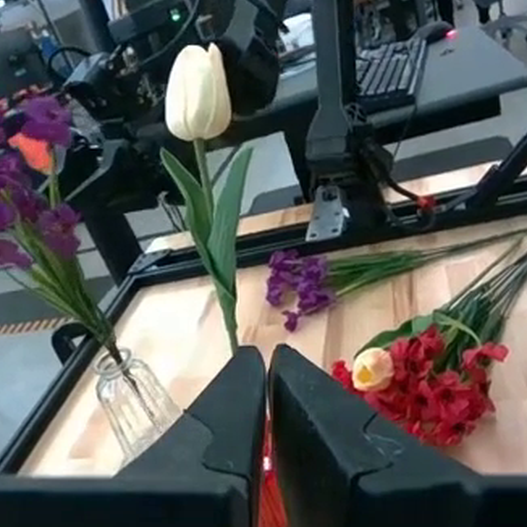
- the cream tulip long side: 0.046 meters
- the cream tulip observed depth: 0.252 meters
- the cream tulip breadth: 0.032 meters
